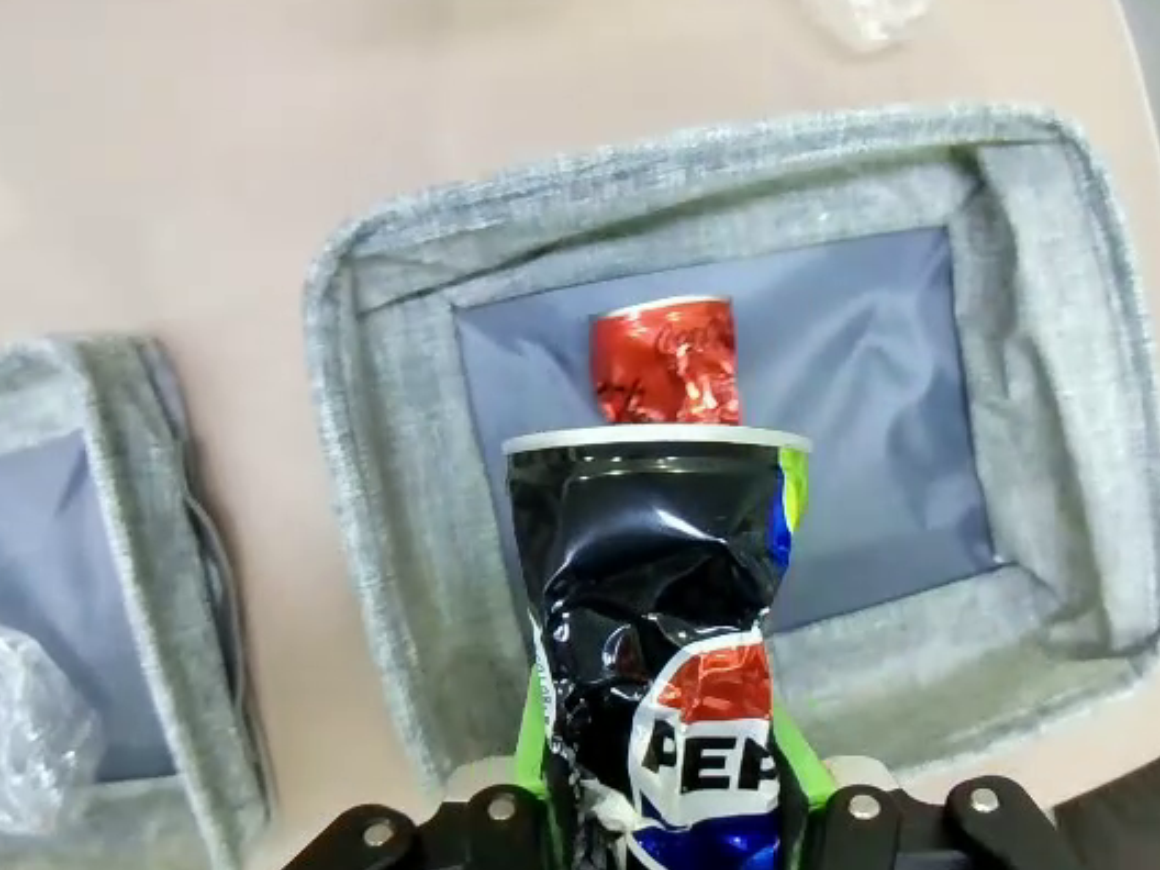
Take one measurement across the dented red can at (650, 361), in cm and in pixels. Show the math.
True span ≈ 5.2 cm
Opposite edges: (589, 361), (737, 361)
Apparent span = 737 − 589 = 148 px
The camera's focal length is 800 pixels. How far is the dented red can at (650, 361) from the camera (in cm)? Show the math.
Distance from the camera = focal length × true span ÷ apparent span = 800 × 5.2 ÷ 148 = 28.1 cm
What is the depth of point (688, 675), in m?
0.11
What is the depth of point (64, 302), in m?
0.28
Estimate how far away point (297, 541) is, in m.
0.30
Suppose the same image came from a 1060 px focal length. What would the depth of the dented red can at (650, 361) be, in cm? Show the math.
Distance from the camera = focal length × true span ÷ apparent span = 1060 × 5.2 ÷ 148 = 37.2 cm
